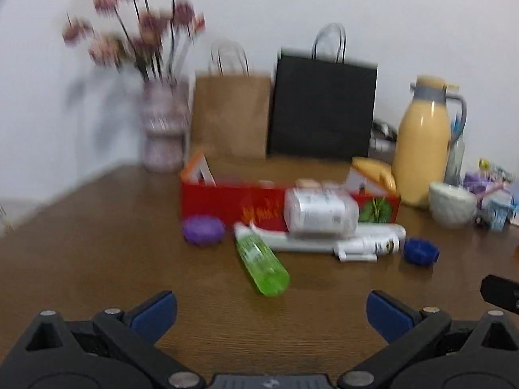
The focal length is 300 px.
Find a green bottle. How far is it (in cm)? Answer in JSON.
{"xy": [261, 263], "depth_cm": 29.2}
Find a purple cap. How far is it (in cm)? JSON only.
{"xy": [202, 230], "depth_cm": 36.3}
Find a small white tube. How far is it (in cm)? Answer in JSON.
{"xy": [368, 249], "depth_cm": 37.0}
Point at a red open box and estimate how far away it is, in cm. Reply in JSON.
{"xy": [234, 199], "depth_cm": 39.9}
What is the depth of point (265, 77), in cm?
70.0
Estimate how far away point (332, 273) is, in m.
0.337
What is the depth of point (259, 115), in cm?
72.0
